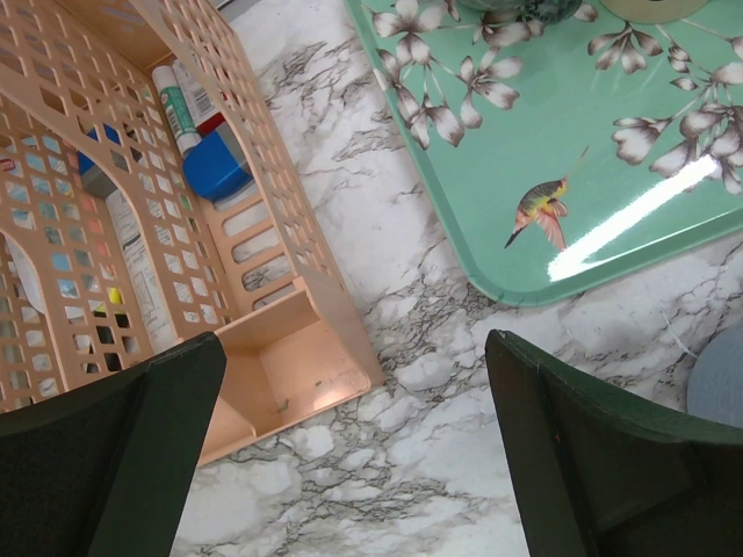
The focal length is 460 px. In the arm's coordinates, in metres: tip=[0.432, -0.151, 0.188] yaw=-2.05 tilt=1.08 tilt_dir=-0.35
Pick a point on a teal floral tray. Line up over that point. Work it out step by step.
Teal floral tray: at (576, 145)
Where the gripper would land: (422, 356)
Gap right in the image ≈ 0.109 m
Gap up in the image ≈ 0.138 m
Image right, in the arm's axes = (cos(yaw), sin(yaw)) = (cos(-2.05), sin(-2.05)) = (-0.461, -0.887)
Image up, in the arm's axes = (-sin(yaw), cos(yaw)) = (0.887, -0.461)
Move = gap right × image right + gap up × image up = 0.109 × (-0.461, -0.887) + 0.138 × (0.887, -0.461) = (0.072, -0.160) m
New position = tip + move = (0.432, -0.151) + (0.072, -0.160) = (0.504, -0.311) m
Distance to move = √(0.072² + (-0.160)²) = 0.175 m
Lined up already (within 0.02 m)? 0.175 ≥ 0.02, so no
